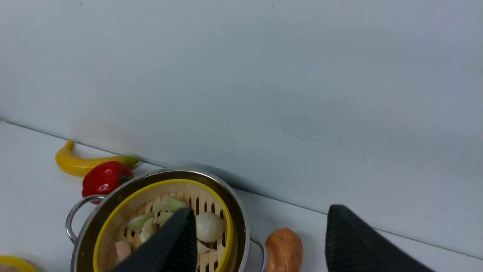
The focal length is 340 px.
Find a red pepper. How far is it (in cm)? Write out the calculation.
Location: (111, 173)
Endpoints: (82, 193), (124, 165)
Apparent span = sqrt((124 - 82)^2 + (193 - 165)^2) = 50 px
Actual span: about 9.2 cm
Depth = focal length * actual span / apparent span = 340 * 9.2 / 50 = 62.6 cm
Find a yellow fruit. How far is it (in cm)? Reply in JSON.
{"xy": [76, 165], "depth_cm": 69.2}
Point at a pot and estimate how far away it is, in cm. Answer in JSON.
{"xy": [84, 241], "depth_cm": 54.5}
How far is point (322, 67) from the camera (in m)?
0.390
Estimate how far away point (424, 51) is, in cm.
33.2
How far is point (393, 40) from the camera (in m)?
0.335
